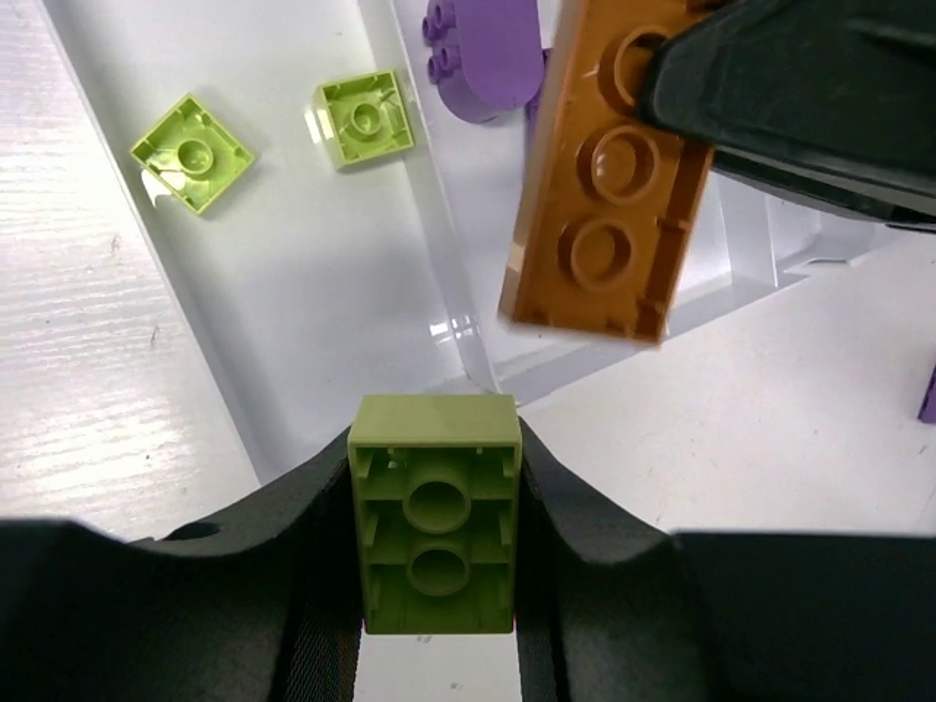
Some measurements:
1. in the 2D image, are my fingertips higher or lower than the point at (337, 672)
higher
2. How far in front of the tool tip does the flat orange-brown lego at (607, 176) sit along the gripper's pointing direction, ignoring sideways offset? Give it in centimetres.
0.9 centimetres
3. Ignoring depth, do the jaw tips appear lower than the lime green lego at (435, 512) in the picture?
no
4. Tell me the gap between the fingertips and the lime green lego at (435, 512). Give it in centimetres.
3.9 centimetres
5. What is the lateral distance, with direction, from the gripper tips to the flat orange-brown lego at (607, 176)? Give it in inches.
right: 1.2 inches
